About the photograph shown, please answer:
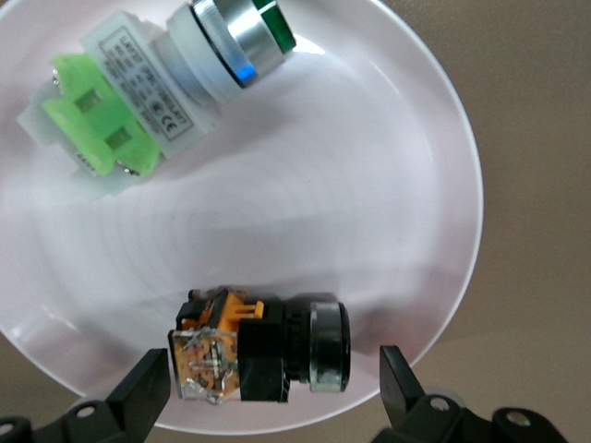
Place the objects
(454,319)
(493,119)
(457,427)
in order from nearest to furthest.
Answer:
(457,427) < (493,119) < (454,319)

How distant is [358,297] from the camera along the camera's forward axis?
15.5cm

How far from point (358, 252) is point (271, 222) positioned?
3.8 cm

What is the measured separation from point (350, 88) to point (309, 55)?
0.017m

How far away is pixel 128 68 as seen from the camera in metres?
0.093

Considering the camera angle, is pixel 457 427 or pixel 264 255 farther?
pixel 264 255

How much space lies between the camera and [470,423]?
101 mm

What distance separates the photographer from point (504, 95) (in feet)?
0.414

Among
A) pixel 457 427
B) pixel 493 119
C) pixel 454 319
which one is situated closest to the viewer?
pixel 457 427

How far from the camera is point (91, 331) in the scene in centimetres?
15.5

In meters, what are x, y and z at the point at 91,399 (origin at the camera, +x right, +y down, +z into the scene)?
(-0.063, 0.054, 0.108)

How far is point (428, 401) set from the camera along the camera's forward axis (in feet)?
0.346

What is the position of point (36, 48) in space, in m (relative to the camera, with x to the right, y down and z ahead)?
(-0.079, -0.053, 0.107)

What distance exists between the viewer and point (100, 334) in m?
0.157

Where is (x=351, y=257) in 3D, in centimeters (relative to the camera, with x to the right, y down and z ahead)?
(2.2, 1.4, 14.8)

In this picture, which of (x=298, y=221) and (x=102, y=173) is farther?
(x=298, y=221)

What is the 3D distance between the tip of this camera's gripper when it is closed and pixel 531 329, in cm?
12.2

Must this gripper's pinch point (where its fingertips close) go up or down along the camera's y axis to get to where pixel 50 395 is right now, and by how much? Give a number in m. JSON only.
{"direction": "down", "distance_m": 0.025}

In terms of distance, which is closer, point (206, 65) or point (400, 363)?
point (206, 65)

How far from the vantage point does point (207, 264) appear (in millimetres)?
148

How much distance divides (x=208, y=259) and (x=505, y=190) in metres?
0.123

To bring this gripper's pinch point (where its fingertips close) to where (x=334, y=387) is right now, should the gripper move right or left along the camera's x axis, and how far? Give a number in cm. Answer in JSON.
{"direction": "right", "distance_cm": 2.5}

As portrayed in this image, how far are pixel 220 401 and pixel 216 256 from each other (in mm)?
58

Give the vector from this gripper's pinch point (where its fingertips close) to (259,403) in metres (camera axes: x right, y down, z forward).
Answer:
(-0.007, 0.024, 0.001)

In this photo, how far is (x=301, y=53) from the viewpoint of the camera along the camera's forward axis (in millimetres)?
117
